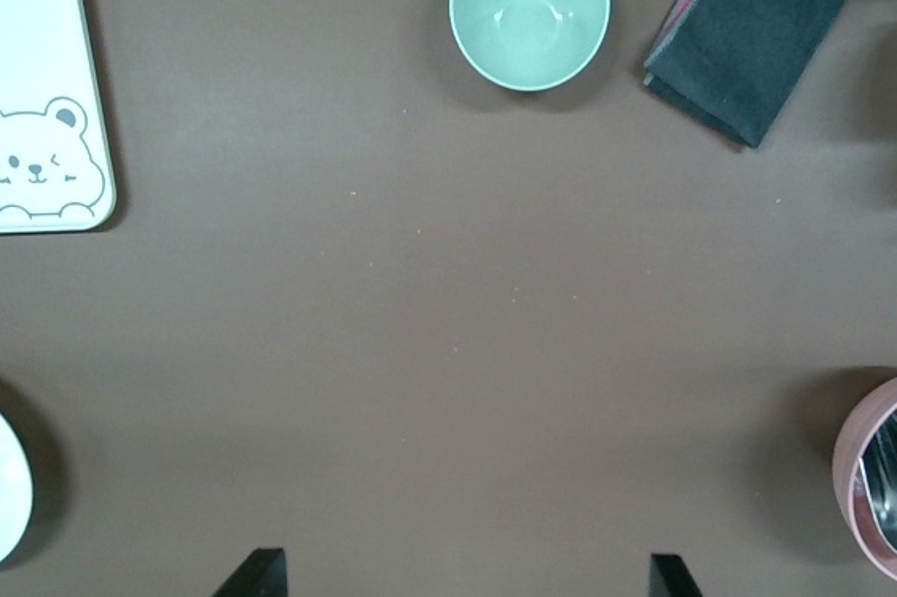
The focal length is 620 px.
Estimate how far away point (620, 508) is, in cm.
60.1
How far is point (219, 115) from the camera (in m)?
0.53
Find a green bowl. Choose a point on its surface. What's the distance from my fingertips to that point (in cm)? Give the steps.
Where the fingertips would meet: pixel (473, 567), depth: about 16.4 cm
Green bowl: pixel (529, 18), depth: about 50.2 cm
Ahead = object depth - fingertip depth = 50.2 - 16.4 = 33.8 cm
Right of the fingertips: about 2.4 cm
Down from the fingertips: about -32.6 cm
Straight-line distance = sqrt(ahead^2 + right^2 + down^2) = sqrt(33.8^2 + 2.4^2 + (-32.6)^2) = 47.0 cm
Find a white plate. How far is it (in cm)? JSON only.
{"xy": [16, 476], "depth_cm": 57.2}
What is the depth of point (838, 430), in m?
0.58
